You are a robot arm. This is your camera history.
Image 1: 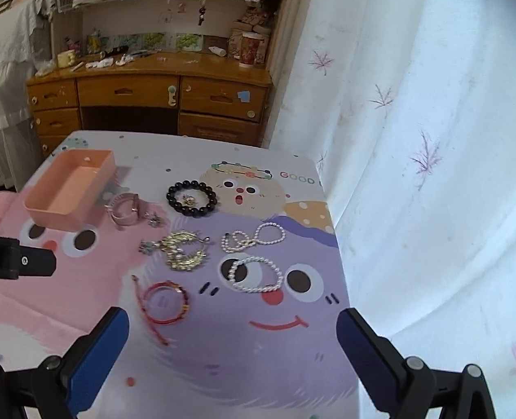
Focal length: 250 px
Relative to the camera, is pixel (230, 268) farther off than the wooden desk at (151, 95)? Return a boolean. False
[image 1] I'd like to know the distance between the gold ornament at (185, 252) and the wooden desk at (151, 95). Roughly 814 millimetres.
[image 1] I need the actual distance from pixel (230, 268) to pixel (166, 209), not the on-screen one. Roughly 159 millimetres.
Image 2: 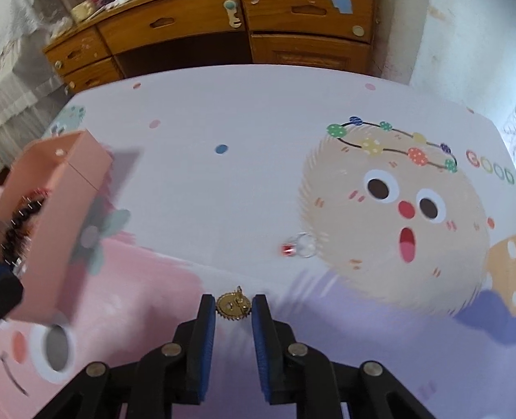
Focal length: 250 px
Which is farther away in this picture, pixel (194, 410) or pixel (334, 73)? Pixel (334, 73).
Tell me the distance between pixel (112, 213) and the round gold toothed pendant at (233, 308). Roughly 138 millimetres.
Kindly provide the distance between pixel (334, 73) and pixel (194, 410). Roughly 337 millimetres.
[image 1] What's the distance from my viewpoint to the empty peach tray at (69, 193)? Roughly 383 millimetres.
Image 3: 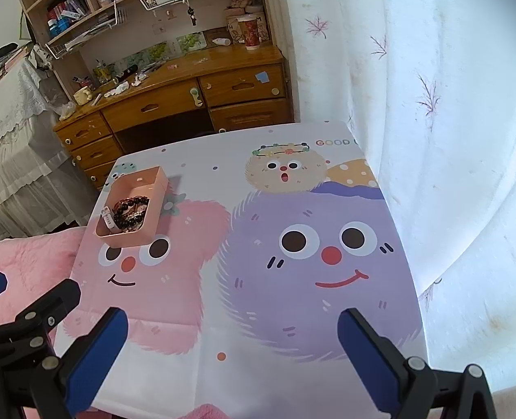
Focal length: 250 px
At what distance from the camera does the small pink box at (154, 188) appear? Roughly 482 millimetres.
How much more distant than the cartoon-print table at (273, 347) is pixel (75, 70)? Roughly 749 millimetres.
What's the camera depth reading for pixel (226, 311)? Roughly 347 millimetres.
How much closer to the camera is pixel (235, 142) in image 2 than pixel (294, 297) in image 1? 143 millimetres.
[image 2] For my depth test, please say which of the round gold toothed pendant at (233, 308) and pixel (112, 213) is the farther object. Pixel (112, 213).
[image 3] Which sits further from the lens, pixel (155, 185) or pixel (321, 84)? Pixel (321, 84).
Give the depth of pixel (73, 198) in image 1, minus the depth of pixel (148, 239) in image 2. 207 millimetres.
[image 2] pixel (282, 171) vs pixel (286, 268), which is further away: Pixel (282, 171).
